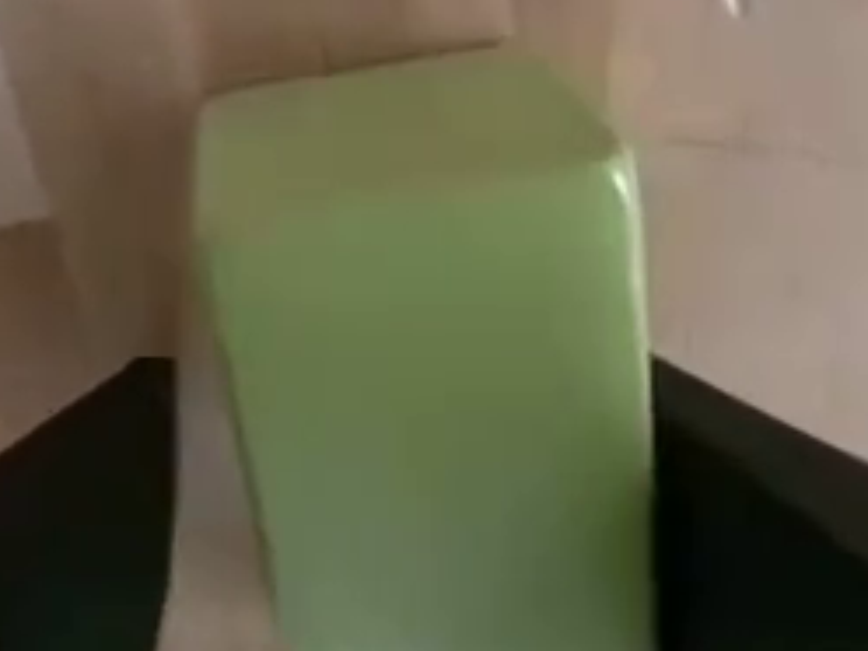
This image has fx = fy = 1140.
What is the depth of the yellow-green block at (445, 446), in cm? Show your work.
Actual size ≈ 3.1 cm
Endpoints: (243, 458), (648, 435)
Size in the image = √((648 - 243)² + (458 - 435)²) = 406 px
Depth = focal length · actual size / size in the image = 1140 · 3.1 / 406 = 8.7 cm
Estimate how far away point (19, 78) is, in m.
0.100
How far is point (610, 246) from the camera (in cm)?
8.1
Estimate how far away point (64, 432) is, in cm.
8.7
